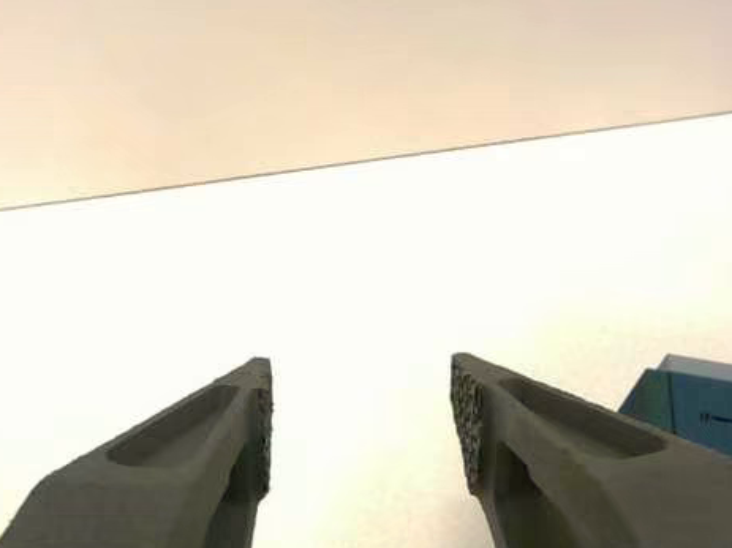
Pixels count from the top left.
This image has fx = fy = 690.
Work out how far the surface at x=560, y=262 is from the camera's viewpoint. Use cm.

49.1

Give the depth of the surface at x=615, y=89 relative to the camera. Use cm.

55.2

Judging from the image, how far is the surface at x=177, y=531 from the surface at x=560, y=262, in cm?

44.8

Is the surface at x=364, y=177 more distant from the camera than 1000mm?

No.

